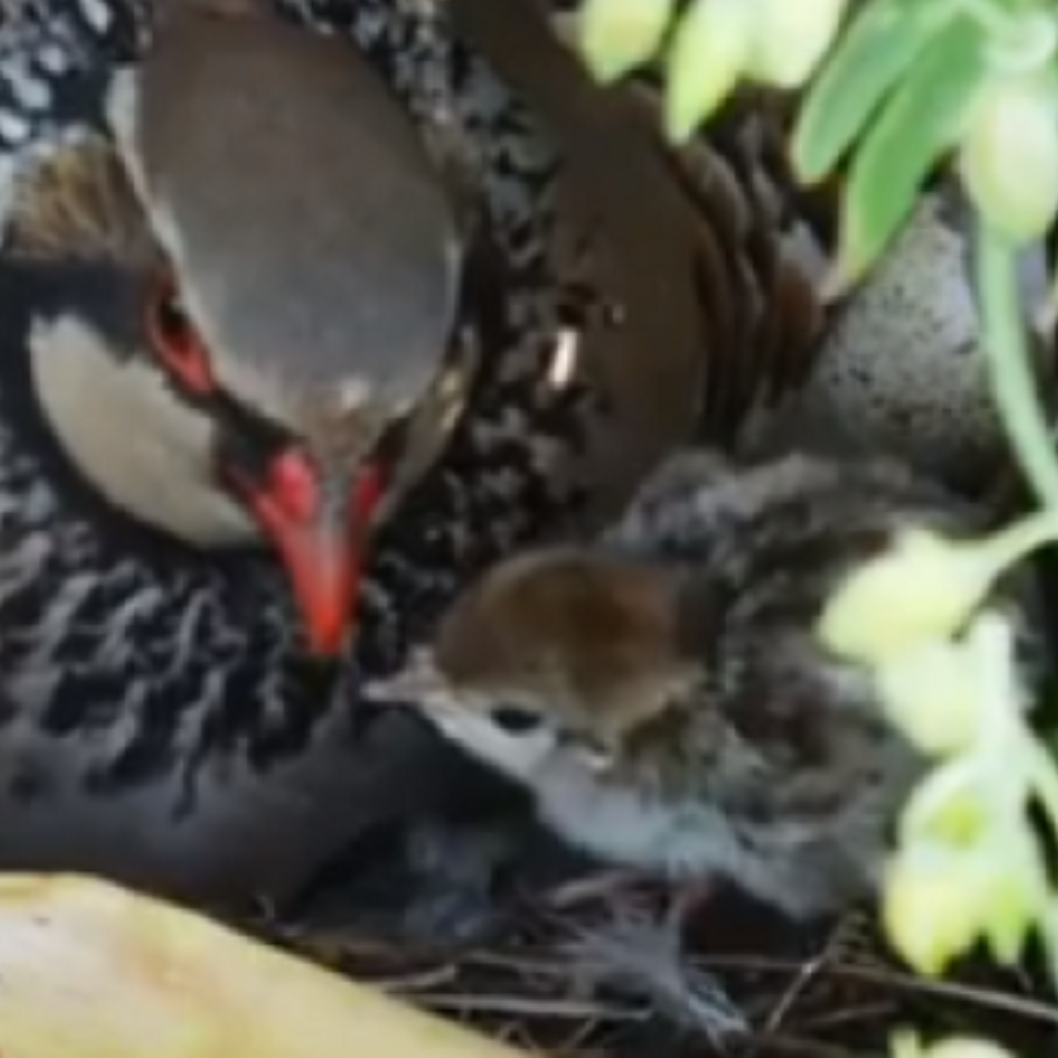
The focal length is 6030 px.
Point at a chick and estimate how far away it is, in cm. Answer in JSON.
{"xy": [699, 681], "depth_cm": 61.8}
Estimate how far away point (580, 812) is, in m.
0.642
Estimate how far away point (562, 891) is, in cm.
66.9
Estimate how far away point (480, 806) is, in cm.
68.0
